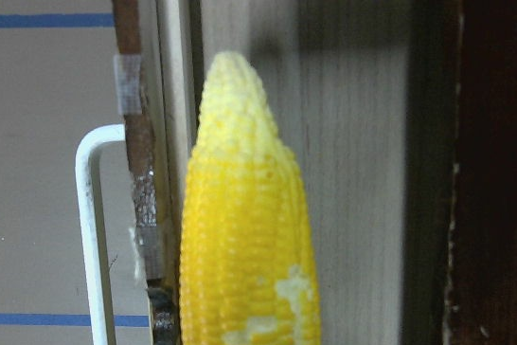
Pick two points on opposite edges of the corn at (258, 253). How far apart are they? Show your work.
Physical size ≈ 4.0 cm
Edge pixels: (181, 257), (312, 251)
Size in pixels = √((312 − 181)² + (257 − 251)²) = 131 px
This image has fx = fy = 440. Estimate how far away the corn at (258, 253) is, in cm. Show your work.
Depth = focal length × physical size ÷ size in pixels = 440 × 4.0 ÷ 131 = 13.4 cm
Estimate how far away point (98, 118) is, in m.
0.346
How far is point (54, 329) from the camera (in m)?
0.376
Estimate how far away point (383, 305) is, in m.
0.237
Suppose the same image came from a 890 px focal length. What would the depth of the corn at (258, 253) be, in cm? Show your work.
Depth = focal length × physical size ÷ size in pixels = 890 × 4.0 ÷ 131 = 27.2 cm
